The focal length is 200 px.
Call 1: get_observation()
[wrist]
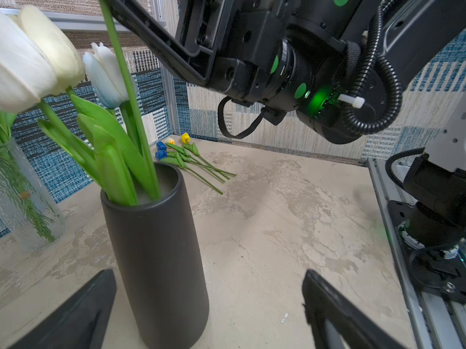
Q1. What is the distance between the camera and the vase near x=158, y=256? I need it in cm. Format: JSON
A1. {"estimate_cm": 16.3}

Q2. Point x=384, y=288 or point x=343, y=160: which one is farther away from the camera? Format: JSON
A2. {"estimate": "point x=343, y=160"}

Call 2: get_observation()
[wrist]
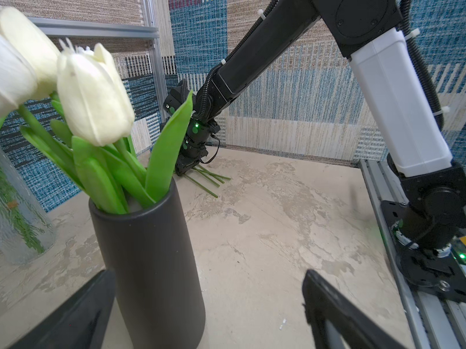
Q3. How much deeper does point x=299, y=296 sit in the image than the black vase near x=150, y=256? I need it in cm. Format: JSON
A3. {"estimate_cm": 15.8}

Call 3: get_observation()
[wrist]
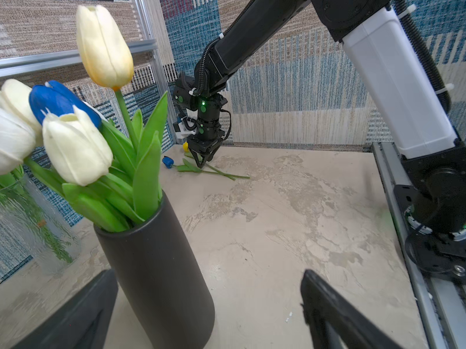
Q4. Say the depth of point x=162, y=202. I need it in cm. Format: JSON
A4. {"estimate_cm": 18.0}

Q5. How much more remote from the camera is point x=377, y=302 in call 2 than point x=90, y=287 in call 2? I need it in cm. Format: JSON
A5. {"estimate_cm": 23.9}

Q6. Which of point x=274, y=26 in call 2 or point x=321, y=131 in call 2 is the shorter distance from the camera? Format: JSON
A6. {"estimate": "point x=274, y=26 in call 2"}

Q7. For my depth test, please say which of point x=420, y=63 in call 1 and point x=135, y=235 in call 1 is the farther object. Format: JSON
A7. {"estimate": "point x=420, y=63 in call 1"}

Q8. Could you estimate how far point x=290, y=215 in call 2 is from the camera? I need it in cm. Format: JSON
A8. {"estimate_cm": 45.3}

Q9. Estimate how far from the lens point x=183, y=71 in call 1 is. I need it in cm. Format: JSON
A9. {"estimate_cm": 12.9}

